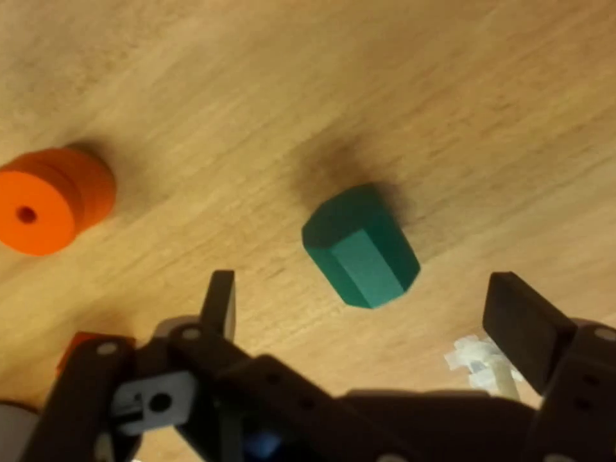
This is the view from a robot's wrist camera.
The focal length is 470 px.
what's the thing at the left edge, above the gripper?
orange cylinder with a hole in its end
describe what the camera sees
A dark green faceted block sits on a wooden surface between black gripper fingers, with an orange cylinder to the left and a small white frayed piece at the lower right.
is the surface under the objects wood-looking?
yes, light wood grain
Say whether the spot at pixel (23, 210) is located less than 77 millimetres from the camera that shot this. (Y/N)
N
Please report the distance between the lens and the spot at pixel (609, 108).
204 millimetres
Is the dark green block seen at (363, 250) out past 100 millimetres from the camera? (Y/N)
Y
